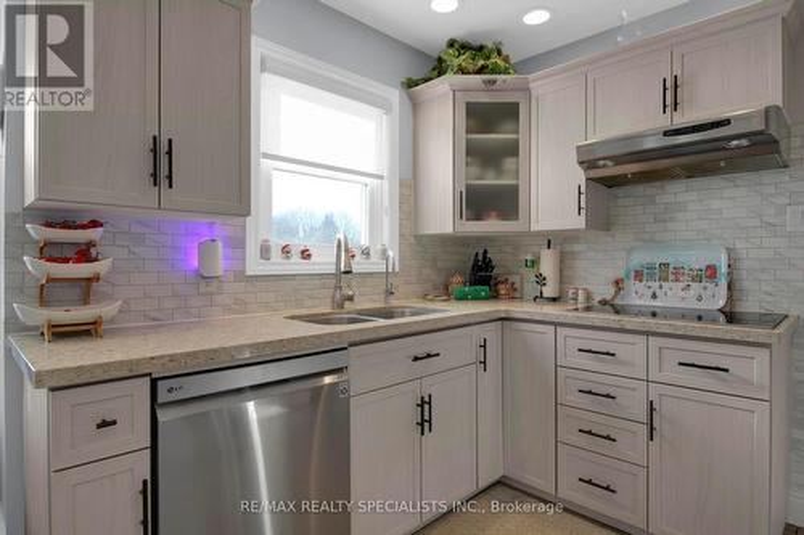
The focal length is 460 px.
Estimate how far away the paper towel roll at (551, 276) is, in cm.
298.2
